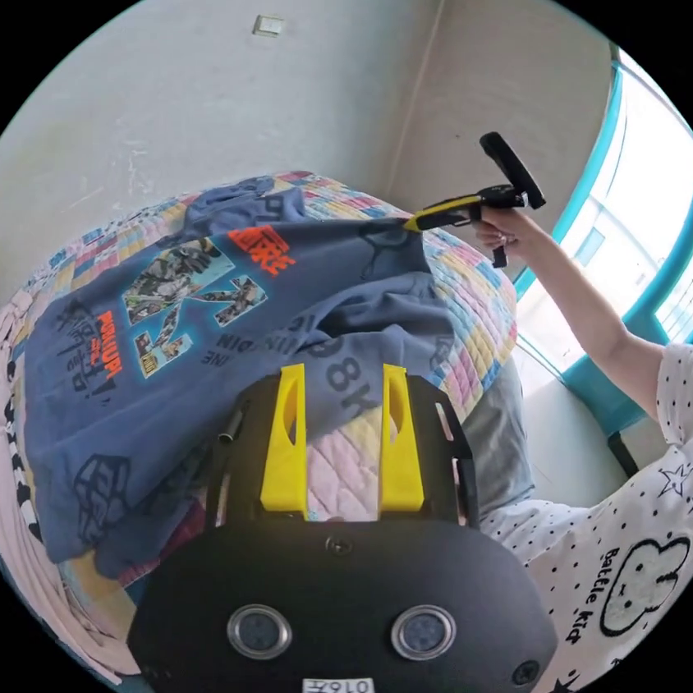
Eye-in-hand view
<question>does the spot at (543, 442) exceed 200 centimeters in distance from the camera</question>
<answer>no</answer>
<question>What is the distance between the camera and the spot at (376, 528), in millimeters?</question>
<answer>46 millimeters</answer>
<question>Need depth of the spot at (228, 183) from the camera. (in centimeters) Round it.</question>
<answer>59 centimeters</answer>
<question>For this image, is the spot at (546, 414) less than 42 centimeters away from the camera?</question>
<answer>no</answer>
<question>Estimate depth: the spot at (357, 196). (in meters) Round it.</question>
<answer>0.59 meters</answer>
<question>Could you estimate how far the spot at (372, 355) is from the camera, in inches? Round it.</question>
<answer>8 inches</answer>
